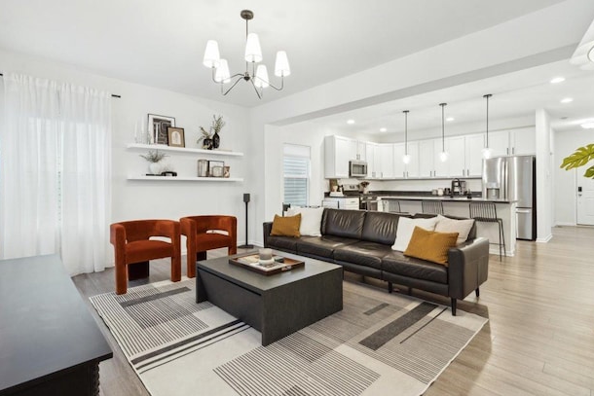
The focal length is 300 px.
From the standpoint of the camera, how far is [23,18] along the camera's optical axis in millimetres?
2905

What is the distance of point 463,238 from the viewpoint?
10.4ft

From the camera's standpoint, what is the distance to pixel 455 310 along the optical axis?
109 inches

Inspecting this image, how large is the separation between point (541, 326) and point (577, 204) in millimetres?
8293

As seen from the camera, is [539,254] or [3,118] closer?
[3,118]

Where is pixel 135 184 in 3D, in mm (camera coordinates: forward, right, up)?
(4687, -2499, 210)

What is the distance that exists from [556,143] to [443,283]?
870cm

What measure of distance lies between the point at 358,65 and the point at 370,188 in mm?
5392

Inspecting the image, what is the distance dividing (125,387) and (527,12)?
4293 mm

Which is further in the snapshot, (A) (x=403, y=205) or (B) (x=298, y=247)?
(A) (x=403, y=205)

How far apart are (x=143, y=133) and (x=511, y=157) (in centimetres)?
735

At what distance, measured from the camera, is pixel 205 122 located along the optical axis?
5.49 m

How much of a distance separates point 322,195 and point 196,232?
4119 millimetres

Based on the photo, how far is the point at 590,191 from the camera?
831 cm

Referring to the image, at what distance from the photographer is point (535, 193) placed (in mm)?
6486

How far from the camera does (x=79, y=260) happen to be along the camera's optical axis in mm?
4031

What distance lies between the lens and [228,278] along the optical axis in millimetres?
2591

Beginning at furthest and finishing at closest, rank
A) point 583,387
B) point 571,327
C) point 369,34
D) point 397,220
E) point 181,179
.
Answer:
point 181,179 > point 397,220 > point 369,34 > point 571,327 > point 583,387

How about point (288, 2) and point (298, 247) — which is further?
point (298, 247)

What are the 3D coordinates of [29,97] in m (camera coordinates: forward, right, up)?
(3.68, -3.25, 1.22)

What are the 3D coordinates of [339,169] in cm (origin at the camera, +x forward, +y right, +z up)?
(753, 104, 70)

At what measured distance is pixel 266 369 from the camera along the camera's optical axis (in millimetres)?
1960

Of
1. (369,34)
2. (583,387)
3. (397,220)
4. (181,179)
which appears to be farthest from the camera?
(181,179)
